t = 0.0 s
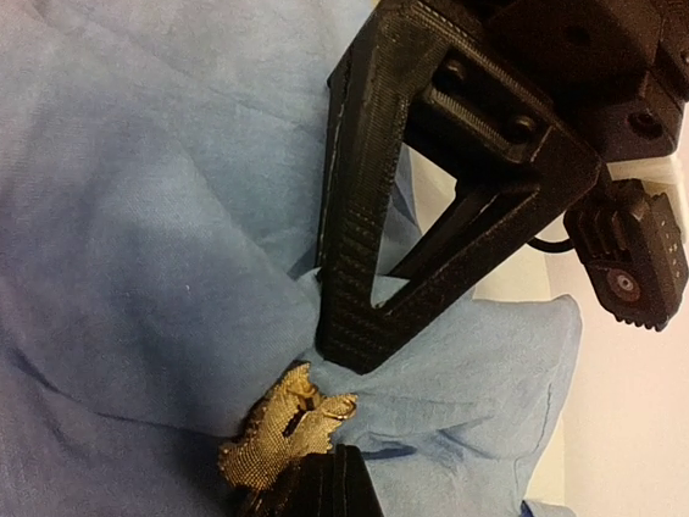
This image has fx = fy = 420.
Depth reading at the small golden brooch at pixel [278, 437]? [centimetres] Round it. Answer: 9 cm
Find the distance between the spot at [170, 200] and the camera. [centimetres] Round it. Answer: 8 cm
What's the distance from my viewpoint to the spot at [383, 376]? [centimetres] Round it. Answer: 11 cm
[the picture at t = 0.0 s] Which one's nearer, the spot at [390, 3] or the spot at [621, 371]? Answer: The spot at [390, 3]
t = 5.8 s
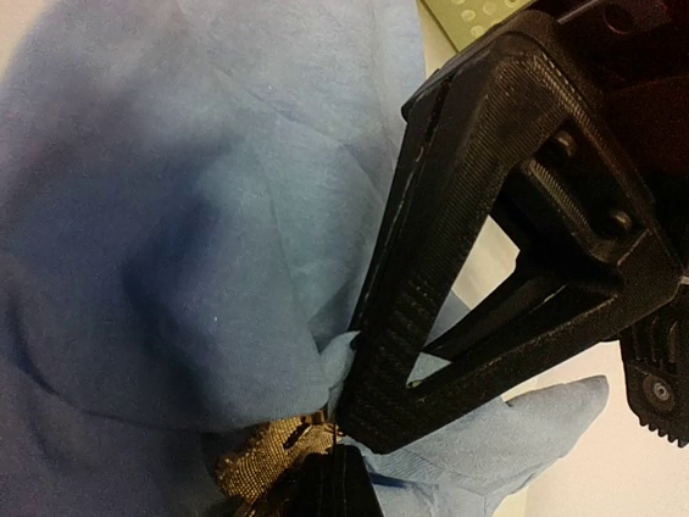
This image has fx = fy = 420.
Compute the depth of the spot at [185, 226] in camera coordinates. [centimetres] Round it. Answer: 8 cm
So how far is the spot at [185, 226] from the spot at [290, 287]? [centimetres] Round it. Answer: 3 cm
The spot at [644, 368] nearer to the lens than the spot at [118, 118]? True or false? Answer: False
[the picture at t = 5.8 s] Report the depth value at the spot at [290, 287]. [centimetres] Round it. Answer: 10 cm
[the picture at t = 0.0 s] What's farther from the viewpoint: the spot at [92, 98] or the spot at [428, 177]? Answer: The spot at [428, 177]
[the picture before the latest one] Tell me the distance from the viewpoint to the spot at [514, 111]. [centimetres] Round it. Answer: 9 cm
